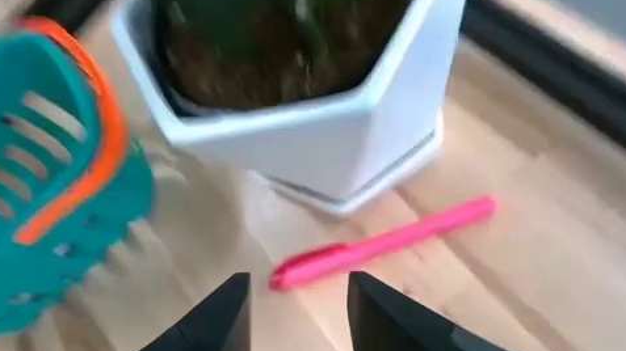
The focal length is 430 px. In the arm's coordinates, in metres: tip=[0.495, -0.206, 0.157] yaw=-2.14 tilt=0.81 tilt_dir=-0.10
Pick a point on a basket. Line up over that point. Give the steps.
Basket: pixel (9, 190)
Spot straight below the gripper: (399, 330)
Offset right in the image: about -0.325 m
Offset up in the image: about 0.131 m
Image right, in the arm's axes = (cos(yaw), sin(yaw)) = (cos(-2.14), sin(-2.14)) = (-0.539, -0.842)
Image up, in the arm's axes = (-sin(yaw), cos(yaw)) = (0.842, -0.539)
Move = offset right * image right + offset up * image up = -0.325 * (-0.539, -0.842) + 0.131 * (0.842, -0.539) = (0.285, 0.203) m
Target = tip + move = (0.495, -0.206) + (0.285, 0.203) = (0.780, -0.003) m
Distance to move = sqrt(0.285^2 + 0.203^2) = 0.350 m
Lined up to begin with (within 0.02 m)? 0.350 >= 0.02, so no
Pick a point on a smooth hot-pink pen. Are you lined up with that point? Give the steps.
Smooth hot-pink pen: pixel (336, 257)
Spot straight below the gripper: (399, 330)
Offset right in the image: about -0.031 m
Offset up in the image: about 0.042 m
Image right, in the arm's axes = (cos(yaw), sin(yaw)) = (cos(-2.14), sin(-2.14)) = (-0.539, -0.842)
Image up, in the arm's axes = (-sin(yaw), cos(yaw)) = (0.842, -0.539)
Move = offset right * image right + offset up * image up = -0.031 * (-0.539, -0.842) + 0.042 * (0.842, -0.539) = (0.052, 0.003) m
Target = tip + move = (0.495, -0.206) + (0.052, 0.003) = (0.547, -0.203) m
Distance to move = sqrt(0.052^2 + 0.003^2) = 0.052 m
Lined up (within 0.02 m)? 0.052 >= 0.02, so no
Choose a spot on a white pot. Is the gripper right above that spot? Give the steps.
White pot: pixel (344, 143)
Spot straight below the gripper: (399, 330)
Offset right in the image: about 0.003 m
Offset up in the image: about 0.060 m
Image right, in the arm's axes = (cos(yaw), sin(yaw)) = (cos(-2.14), sin(-2.14)) = (-0.539, -0.842)
Image up, in the arm's axes = (-sin(yaw), cos(yaw)) = (0.842, -0.539)
Move = offset right * image right + offset up * image up = 0.003 * (-0.539, -0.842) + 0.060 * (0.842, -0.539) = (0.049, -0.035) m
Target = tip + move = (0.495, -0.206) + (0.049, -0.035) = (0.544, -0.241) m
Distance to move = sqrt(0.049^2 + (-0.035)^2) = 0.060 m
Lined up (within 0.02 m)? 0.060 >= 0.02, so no
